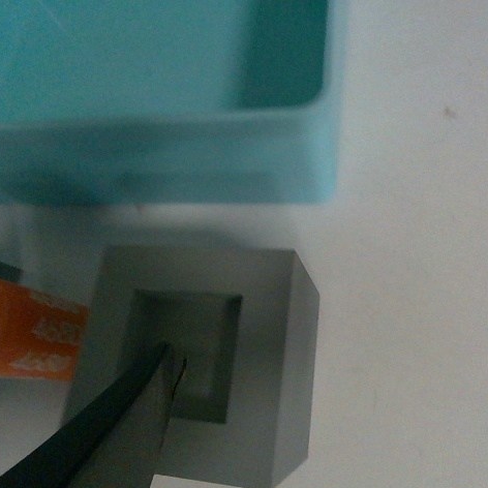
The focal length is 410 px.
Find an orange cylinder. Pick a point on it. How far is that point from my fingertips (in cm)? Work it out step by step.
Where the fingertips would meet: pixel (323, 345), depth ≈ 10.0 cm
Orange cylinder: pixel (20, 331), depth ≈ 19.2 cm
Ahead = object depth − fingertip depth = 19.2 − 10.0 = 9.2 cm
Right of the fingertips ≈ -13.5 cm
Down from the fingertips ≈ 1.4 cm
Straight-line distance = √(ahead² + right² + down²) = √(9.2² + (-13.5)² + 1.4²) = 16.4 cm
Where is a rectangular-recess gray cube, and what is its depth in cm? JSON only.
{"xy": [236, 310], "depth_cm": 18.1}
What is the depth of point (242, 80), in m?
0.308
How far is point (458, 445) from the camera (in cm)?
21.1
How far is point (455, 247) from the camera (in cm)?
24.3
